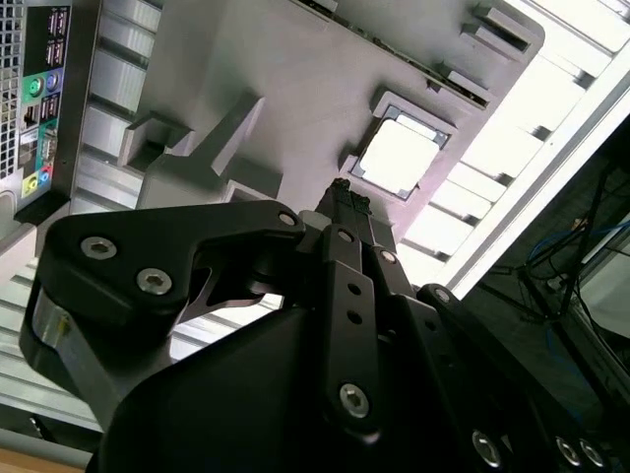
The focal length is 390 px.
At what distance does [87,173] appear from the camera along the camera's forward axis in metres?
0.30

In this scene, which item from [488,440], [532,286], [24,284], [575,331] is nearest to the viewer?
[488,440]

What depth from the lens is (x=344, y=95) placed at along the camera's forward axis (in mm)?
258

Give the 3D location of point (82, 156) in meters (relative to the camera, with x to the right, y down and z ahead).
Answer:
(-0.176, -0.060, 0.295)

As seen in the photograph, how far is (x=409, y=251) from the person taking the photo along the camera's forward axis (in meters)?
0.33

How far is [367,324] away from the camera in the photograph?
0.273 ft

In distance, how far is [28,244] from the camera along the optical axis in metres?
0.26

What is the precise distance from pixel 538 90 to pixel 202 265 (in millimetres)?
261

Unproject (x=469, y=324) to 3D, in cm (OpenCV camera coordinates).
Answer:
(4.3, 2.5, 10.9)

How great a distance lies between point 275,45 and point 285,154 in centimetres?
7.1

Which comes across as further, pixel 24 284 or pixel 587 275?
pixel 587 275

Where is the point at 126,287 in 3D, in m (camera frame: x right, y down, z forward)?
(-0.033, 0.009, 0.068)

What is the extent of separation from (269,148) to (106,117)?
119 millimetres

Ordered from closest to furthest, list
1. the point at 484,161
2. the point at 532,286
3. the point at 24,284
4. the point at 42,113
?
1. the point at 42,113
2. the point at 484,161
3. the point at 24,284
4. the point at 532,286

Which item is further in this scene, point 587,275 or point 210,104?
point 587,275

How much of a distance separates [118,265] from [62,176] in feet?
0.86

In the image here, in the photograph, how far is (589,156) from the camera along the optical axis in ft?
0.91

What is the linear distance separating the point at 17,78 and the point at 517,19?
0.28m

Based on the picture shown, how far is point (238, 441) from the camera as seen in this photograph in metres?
0.06

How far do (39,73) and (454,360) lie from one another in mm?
264

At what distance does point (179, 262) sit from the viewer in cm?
7.9

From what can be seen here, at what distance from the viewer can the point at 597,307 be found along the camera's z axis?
123.8 cm

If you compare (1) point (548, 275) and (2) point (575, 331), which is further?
(1) point (548, 275)
